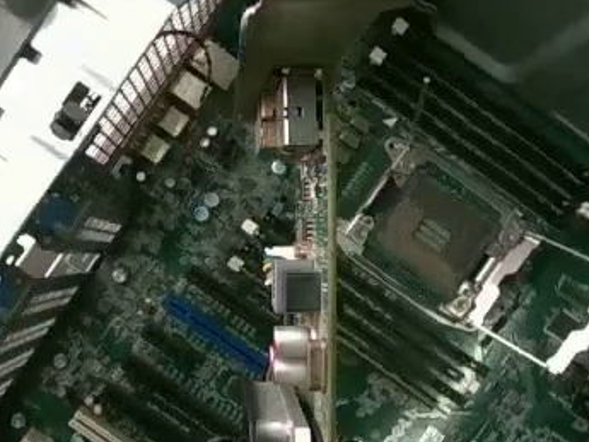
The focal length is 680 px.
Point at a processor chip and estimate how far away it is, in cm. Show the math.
Pixel: (434, 231)
Opposite edges: (395, 204), (478, 264)
Size in the image = √((478 − 395)² + (264 − 204)²) = 102 px
Actual size ≈ 5.8 cm
Depth = focal length × actual size ÷ size in the image = 680 × 5.8 ÷ 102 = 38.7 cm
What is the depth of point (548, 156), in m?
0.378
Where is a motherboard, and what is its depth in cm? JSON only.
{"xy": [506, 299], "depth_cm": 37.9}
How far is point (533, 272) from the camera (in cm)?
38.0
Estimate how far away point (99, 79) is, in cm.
22.8
